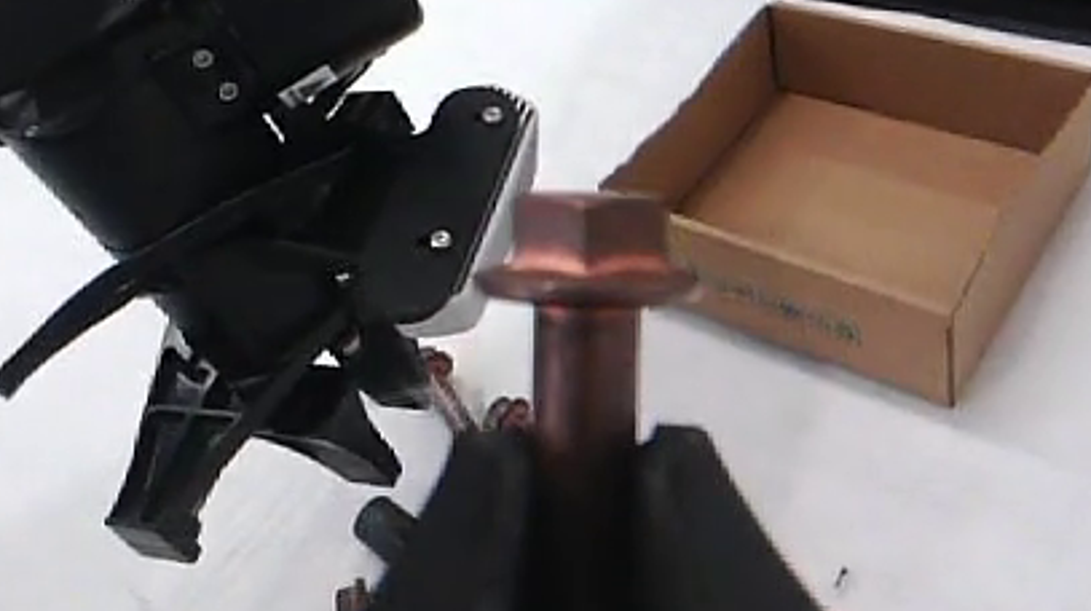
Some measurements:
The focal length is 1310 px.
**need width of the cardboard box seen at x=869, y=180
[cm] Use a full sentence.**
Edge to edge, the cardboard box seen at x=869, y=180 spans 16.0 cm.

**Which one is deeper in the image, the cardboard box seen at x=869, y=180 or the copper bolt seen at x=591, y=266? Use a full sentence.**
Comparing how far the copper bolt seen at x=591, y=266 and the cardboard box seen at x=869, y=180 are from the camera, the farther is the cardboard box.

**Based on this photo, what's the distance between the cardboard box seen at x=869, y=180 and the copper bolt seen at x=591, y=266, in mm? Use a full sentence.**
From the cardboard box seen at x=869, y=180 to the copper bolt seen at x=591, y=266 it is 489 mm.

